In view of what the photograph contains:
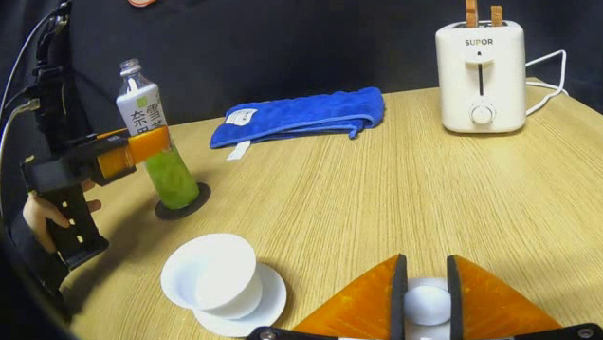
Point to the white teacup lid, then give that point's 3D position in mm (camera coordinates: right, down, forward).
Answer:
(428, 305), at (46, 66, 108)

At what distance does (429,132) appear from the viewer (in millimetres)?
437

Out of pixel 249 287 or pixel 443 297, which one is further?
pixel 249 287

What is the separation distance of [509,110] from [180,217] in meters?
0.479

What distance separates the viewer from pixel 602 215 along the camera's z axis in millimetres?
166

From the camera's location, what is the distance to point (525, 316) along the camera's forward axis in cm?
7.3

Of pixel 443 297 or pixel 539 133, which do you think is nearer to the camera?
pixel 443 297

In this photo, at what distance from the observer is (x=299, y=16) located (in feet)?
1.895

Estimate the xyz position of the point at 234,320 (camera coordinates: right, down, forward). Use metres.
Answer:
(-0.060, 0.120, 0.193)

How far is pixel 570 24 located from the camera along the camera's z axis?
383 millimetres

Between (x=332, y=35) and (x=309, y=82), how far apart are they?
0.437 ft

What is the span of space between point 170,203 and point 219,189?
81mm

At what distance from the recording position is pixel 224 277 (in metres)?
0.191

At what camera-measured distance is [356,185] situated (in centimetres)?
35.9

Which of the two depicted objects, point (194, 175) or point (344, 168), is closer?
point (344, 168)

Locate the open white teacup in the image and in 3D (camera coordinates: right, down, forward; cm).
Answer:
(213, 269), at (-6.7, 7.7, 19.8)

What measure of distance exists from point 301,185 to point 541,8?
0.612 m

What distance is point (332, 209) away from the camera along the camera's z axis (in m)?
0.328

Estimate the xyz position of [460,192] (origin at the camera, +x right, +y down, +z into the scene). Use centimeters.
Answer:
(16.1, 3.0, 28.4)
